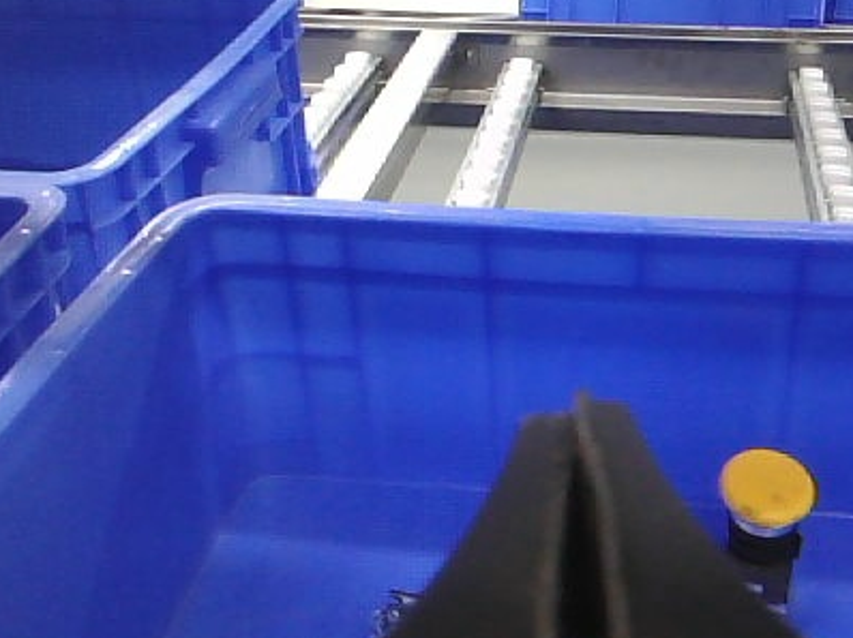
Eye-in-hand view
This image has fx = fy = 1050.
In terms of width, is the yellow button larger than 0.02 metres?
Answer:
Yes.
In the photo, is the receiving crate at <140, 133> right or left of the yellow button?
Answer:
Left.
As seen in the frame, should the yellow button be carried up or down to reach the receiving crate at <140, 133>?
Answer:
Up.
